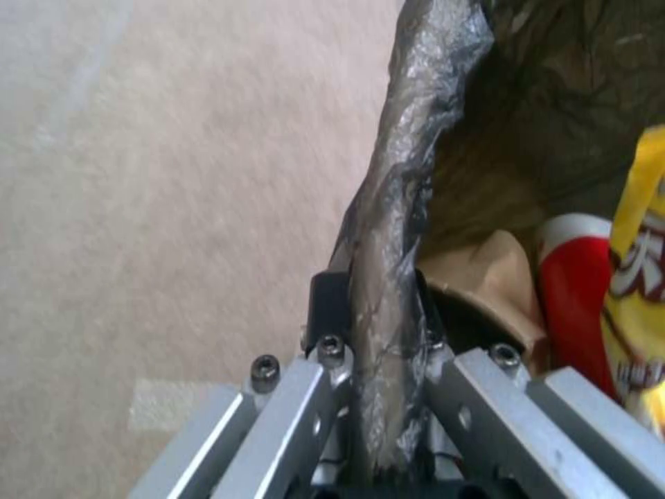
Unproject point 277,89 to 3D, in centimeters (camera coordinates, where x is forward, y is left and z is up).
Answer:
(66.9, 10.7, 24.4)

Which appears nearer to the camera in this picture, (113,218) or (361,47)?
(113,218)

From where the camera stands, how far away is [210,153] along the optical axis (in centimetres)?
56.5

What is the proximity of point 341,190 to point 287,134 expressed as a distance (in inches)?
5.43

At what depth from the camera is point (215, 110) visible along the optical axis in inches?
24.27

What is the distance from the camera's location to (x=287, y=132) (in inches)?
24.08

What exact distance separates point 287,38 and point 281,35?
0.013 meters

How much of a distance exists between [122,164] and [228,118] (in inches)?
7.19

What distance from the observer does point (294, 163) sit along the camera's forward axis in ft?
1.895

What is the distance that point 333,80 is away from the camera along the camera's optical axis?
27.72 inches

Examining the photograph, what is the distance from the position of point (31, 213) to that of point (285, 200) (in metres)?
0.356

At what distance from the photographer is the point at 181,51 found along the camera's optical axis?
688mm

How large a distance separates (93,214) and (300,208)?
300 mm

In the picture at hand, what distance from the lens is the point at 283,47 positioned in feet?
2.428

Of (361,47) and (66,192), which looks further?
(361,47)

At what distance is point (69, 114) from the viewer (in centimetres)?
56.7

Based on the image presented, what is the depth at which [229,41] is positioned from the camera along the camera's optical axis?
72.6cm

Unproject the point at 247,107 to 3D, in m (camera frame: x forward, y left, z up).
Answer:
(0.632, 0.157, 0.205)

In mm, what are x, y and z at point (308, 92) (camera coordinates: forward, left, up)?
(674, 45, 240)

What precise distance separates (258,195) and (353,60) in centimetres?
37.0

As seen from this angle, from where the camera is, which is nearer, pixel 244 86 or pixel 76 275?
pixel 76 275
